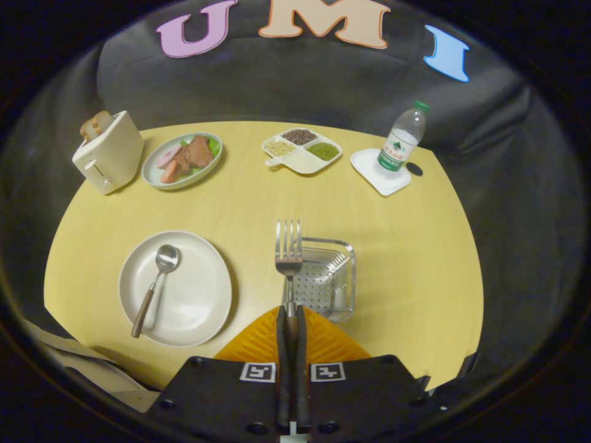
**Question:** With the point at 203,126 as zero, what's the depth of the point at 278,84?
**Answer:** -71 mm

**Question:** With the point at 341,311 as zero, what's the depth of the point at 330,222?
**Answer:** 116 mm

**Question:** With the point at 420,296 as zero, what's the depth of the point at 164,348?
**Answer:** -83 mm

